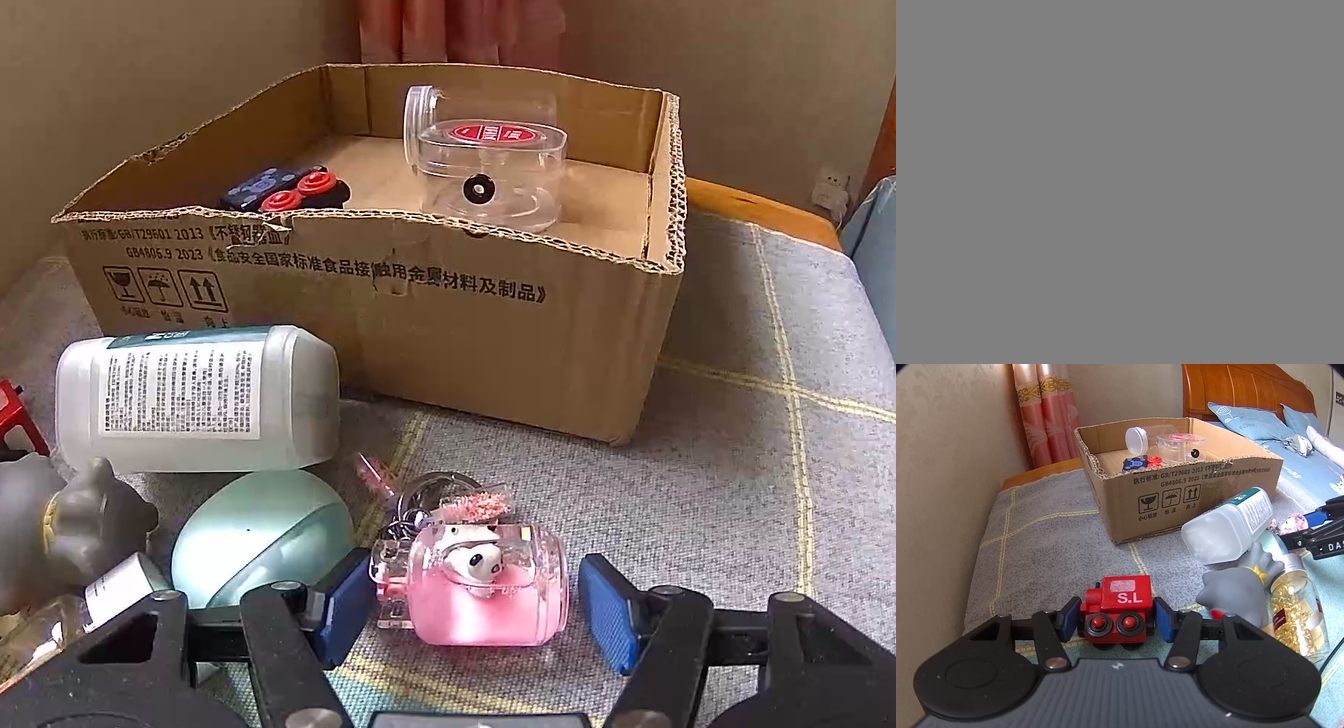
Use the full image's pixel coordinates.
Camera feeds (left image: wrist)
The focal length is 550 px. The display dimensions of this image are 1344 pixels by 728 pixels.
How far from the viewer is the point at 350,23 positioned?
65.5 centimetres

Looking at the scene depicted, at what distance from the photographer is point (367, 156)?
36.1 centimetres

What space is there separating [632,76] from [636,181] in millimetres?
992

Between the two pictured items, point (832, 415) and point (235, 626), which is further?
point (832, 415)

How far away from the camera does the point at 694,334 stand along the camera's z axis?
23.8 cm

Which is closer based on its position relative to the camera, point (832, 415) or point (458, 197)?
point (832, 415)

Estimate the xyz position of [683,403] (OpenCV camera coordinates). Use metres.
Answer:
(0.093, 0.014, 0.207)

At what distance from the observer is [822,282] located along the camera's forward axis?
27.7cm

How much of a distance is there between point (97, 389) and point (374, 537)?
0.324ft

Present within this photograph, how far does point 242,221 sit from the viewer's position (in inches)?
6.70

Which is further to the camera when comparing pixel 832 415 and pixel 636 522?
pixel 832 415

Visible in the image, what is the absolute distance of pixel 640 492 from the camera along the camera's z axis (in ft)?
0.581

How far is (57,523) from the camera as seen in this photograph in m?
0.128

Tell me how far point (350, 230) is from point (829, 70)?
1.291m

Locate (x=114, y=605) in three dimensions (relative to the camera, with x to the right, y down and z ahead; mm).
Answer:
(-84, 56, 109)

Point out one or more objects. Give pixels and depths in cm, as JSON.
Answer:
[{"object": "pink keychain", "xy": [480, 587], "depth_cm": 11.3}, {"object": "mint case", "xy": [259, 530], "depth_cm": 14.7}]

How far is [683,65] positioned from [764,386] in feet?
3.765

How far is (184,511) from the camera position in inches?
6.97
